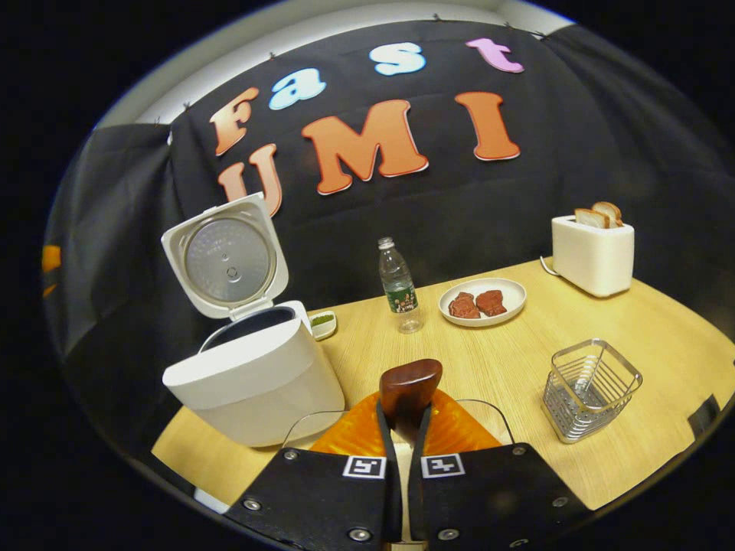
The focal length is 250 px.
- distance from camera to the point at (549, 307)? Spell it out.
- Sixteen inches.
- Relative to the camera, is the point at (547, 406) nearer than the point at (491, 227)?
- Yes.
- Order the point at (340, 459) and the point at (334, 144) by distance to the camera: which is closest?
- The point at (340, 459).
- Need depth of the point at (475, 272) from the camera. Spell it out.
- Twenty-nine inches.
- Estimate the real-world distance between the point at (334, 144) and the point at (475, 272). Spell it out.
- Twenty-six inches.
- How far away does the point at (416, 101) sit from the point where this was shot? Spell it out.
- Twenty-three inches.
